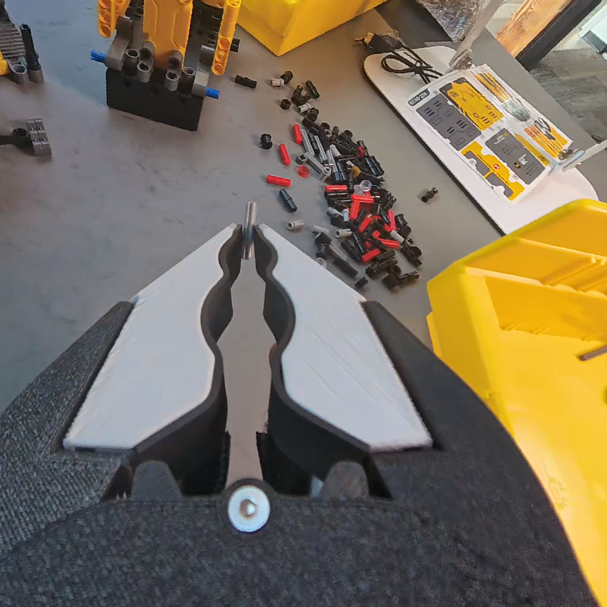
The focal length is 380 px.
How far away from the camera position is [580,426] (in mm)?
258

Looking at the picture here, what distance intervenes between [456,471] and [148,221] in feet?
0.589

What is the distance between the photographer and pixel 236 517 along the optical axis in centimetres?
5.4

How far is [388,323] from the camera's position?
3.68 inches

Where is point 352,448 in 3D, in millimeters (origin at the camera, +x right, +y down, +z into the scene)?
(7, 24, 68)

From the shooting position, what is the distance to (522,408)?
0.588 feet

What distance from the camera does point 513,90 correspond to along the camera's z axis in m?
0.435

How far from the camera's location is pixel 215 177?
0.220 metres

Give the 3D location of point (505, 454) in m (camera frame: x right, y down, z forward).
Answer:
(0.032, 0.024, 0.071)

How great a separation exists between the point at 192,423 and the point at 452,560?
0.138 feet

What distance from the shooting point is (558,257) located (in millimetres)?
197

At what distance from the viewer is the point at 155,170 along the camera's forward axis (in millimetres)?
204

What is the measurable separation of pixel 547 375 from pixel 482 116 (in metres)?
0.231

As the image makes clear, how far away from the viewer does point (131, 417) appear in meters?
0.066

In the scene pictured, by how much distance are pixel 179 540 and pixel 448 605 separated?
3.3 centimetres

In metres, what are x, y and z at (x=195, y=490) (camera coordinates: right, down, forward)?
(-0.046, 0.075, 0.156)
